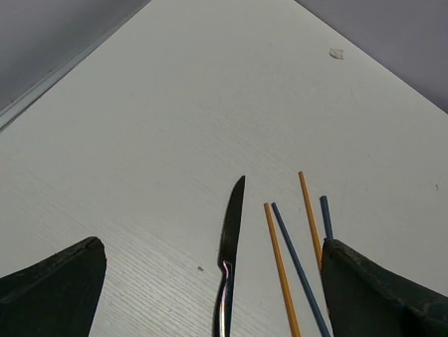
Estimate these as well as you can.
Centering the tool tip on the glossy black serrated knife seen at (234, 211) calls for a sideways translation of 1.4 centimeters to the right.
